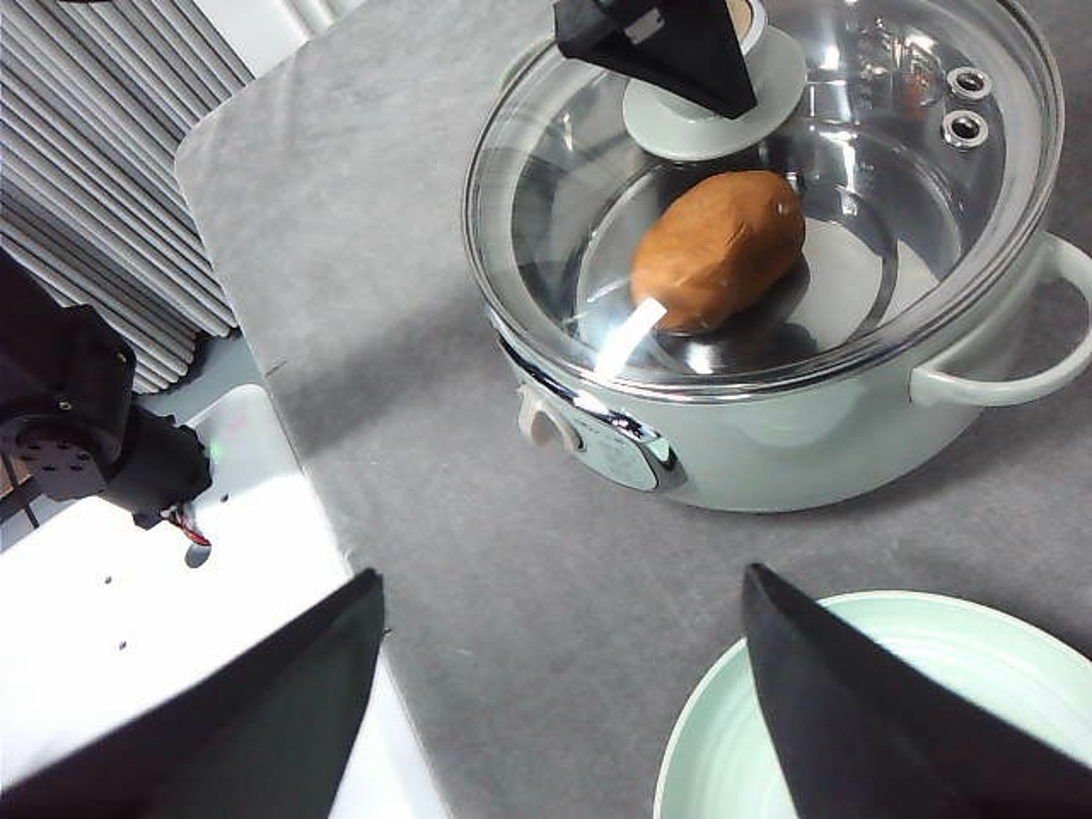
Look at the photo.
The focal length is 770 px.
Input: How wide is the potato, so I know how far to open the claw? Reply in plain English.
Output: The breadth of the potato is about 8.1 cm.
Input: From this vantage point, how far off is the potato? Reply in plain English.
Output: The range from the camera to the potato is 34.4 cm.
